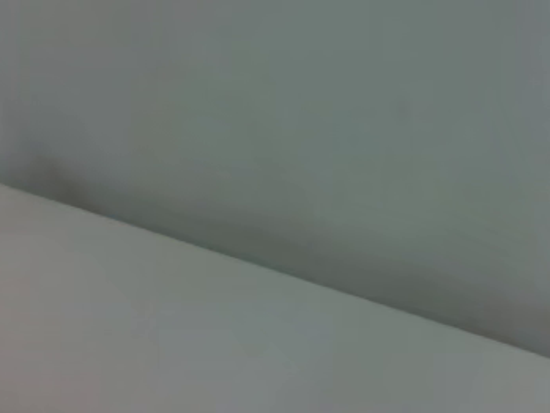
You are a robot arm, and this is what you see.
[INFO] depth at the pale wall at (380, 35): 34.6 cm
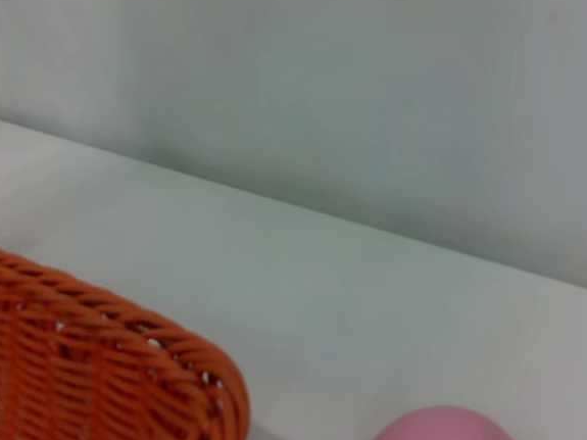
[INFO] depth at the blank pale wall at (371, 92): 36.0 cm
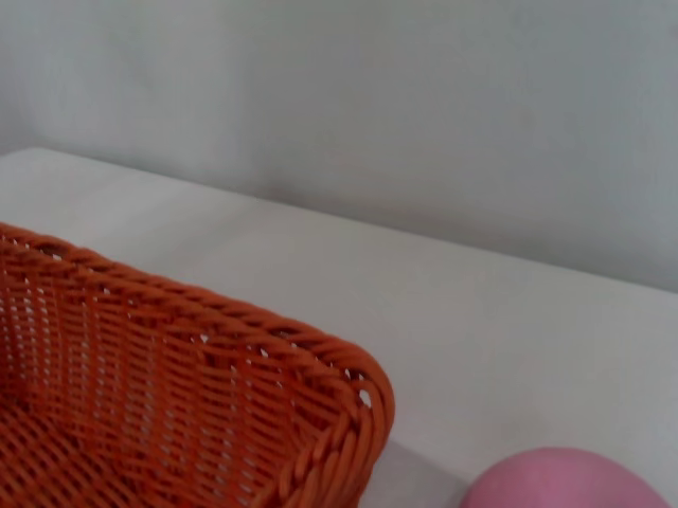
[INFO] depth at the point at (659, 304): 33.9 cm
